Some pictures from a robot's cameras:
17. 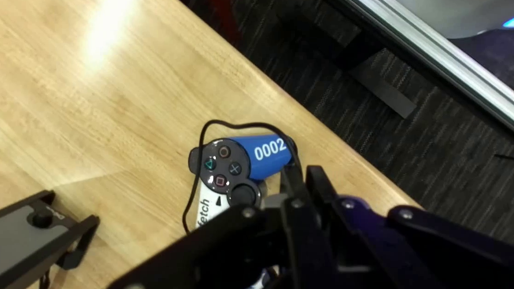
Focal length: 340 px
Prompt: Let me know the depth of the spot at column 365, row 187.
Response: approximately 32.6 centimetres

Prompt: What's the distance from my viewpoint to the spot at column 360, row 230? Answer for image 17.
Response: approximately 10.6 centimetres

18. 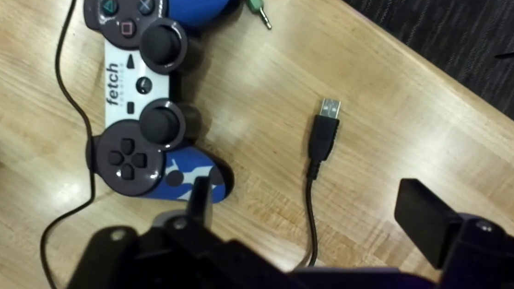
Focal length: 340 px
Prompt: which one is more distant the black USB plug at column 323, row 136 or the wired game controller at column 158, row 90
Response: the black USB plug

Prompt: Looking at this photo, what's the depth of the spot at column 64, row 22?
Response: approximately 24.0 centimetres

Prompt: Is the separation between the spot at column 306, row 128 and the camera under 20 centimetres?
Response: nope

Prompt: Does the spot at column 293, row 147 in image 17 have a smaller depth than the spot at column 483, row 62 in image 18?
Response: yep

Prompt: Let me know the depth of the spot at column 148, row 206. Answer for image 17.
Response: approximately 34.1 centimetres

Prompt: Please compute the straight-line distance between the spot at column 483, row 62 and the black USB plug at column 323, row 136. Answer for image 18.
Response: approximately 121.1 centimetres

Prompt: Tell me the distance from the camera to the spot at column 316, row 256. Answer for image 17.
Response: approximately 9.1 centimetres

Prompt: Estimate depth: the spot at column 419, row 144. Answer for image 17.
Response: approximately 126.9 centimetres

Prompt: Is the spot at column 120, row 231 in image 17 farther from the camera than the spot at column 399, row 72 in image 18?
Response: yep

